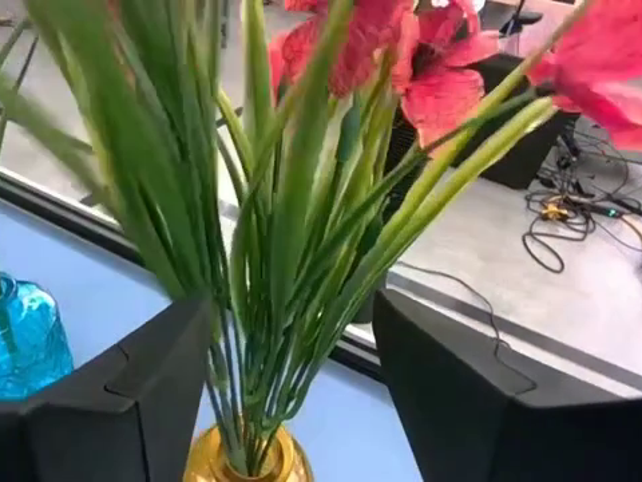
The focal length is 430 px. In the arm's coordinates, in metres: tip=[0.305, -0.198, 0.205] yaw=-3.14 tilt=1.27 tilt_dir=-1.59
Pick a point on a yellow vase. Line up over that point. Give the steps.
Yellow vase: pixel (292, 457)
Spot straight below the gripper: (271, 462)
Error right in the image ≈ 0.009 m
Error up in the image ≈ 0.004 m
Image right, in the arm's axes = (cos(yaw), sin(yaw)) = (cos(-3.14), sin(-3.14)) = (-1.000, -0.002)
Image up, in the arm's axes = (-sin(yaw), cos(yaw)) = (0.002, -1.000)
Move = error right × image right + error up × image up = 0.009 × (-1.000, -0.002) + 0.004 × (0.002, -1.000) = (-0.009, -0.004) m
New position = tip + move = (0.305, -0.198) + (-0.009, -0.004) = (0.296, -0.202) m
Distance to move = √((-0.009)² + (-0.004)²) = 0.010 m
Lined up already (within 0.02 m)? 0.010 < 0.02, so yes
